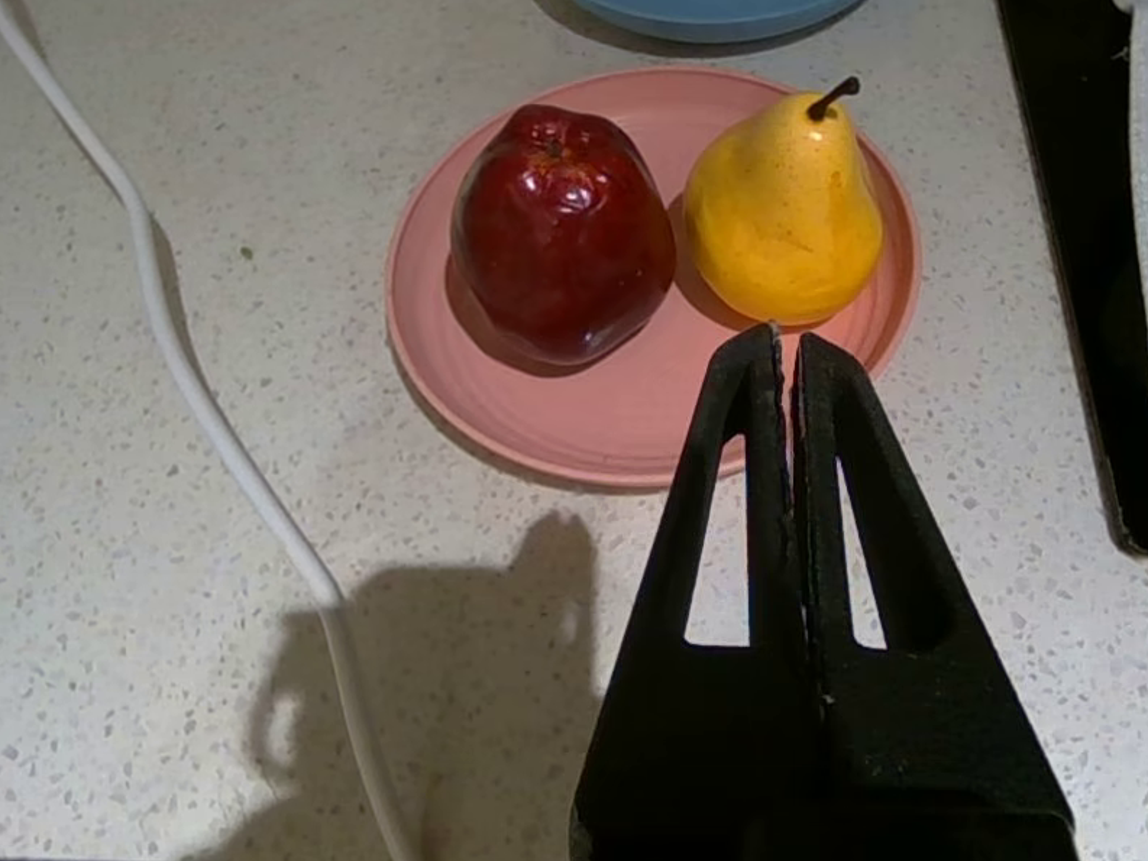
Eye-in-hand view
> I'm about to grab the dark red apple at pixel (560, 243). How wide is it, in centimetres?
Approx. 6.6 centimetres.
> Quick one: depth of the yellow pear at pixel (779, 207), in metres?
Approx. 0.294 metres.
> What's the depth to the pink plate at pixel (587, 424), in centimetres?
Approx. 32.6 centimetres.
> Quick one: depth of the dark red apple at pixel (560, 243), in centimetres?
Approx. 28.1 centimetres.
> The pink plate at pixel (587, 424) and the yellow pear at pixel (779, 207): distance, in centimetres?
Approx. 9.9 centimetres.
